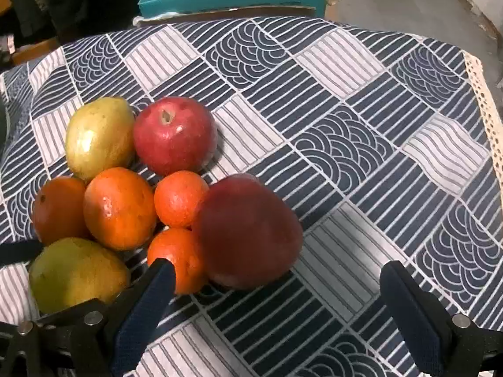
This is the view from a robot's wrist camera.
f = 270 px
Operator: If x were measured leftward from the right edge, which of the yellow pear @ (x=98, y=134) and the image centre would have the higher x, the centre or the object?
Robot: the object
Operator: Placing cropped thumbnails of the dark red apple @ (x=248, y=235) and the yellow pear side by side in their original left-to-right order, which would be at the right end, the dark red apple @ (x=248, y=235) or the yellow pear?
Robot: the dark red apple
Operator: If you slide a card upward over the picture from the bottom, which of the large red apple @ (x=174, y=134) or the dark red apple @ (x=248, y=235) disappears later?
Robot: the large red apple
